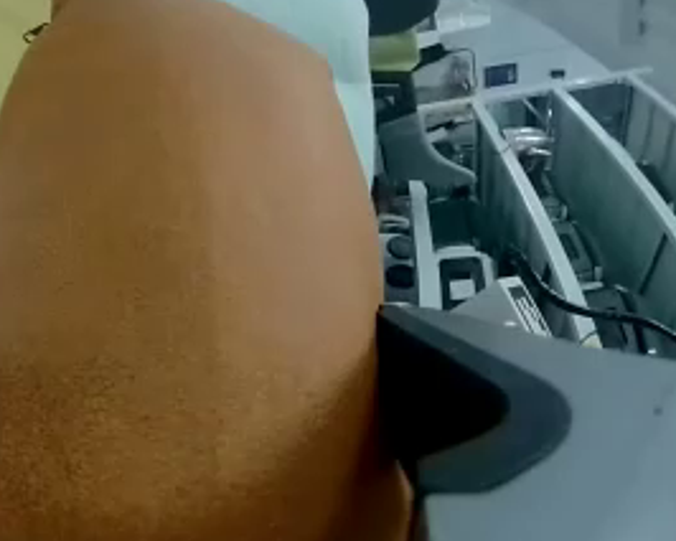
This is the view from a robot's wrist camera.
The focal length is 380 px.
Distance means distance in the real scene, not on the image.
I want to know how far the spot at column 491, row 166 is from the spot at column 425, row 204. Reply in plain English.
The spot at column 491, row 166 and the spot at column 425, row 204 sit about 37cm from each other.
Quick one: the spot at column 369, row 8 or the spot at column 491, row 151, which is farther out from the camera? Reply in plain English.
Depth comparison of the spot at column 491, row 151 and the spot at column 369, row 8: the farther is the spot at column 491, row 151.
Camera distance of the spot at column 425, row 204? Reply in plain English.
In camera coordinates, the spot at column 425, row 204 has a depth of 160cm.
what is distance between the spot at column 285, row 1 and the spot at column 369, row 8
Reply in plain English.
The actual distance between the spot at column 285, row 1 and the spot at column 369, row 8 is close to 104cm.
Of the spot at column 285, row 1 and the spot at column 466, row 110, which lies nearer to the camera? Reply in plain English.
Of the spot at column 285, row 1 and the spot at column 466, row 110, the camera is closer to the spot at column 285, row 1.
